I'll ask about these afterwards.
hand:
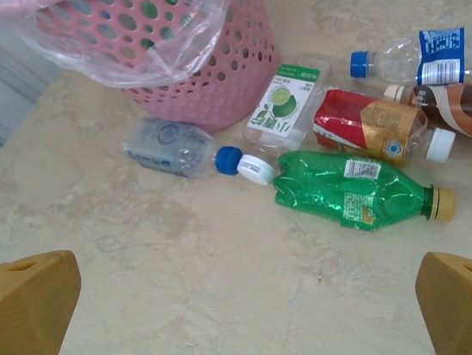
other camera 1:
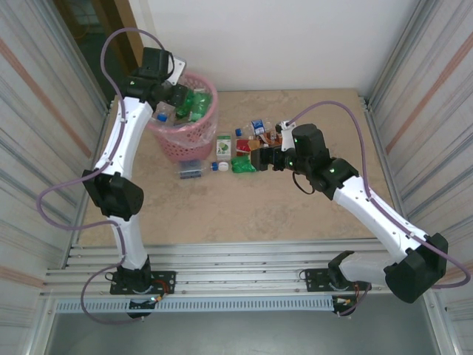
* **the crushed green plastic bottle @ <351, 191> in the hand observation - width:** 2.5 inches.
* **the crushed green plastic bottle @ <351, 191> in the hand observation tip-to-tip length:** 6.0 inches.
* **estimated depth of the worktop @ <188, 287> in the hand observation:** 14.3 inches.
